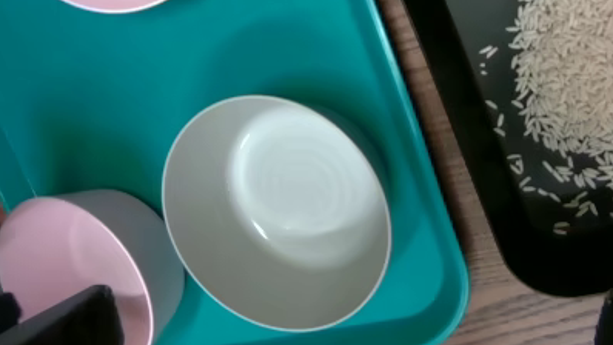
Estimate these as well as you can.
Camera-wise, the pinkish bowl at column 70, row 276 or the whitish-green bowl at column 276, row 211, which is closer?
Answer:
whitish-green bowl
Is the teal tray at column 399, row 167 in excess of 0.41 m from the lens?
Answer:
No
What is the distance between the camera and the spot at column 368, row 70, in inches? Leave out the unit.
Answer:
9.8
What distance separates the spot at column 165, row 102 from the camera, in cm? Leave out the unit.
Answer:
30.6
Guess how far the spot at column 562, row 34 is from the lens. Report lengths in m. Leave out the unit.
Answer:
0.205
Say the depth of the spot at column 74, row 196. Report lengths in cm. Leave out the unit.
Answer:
32.2
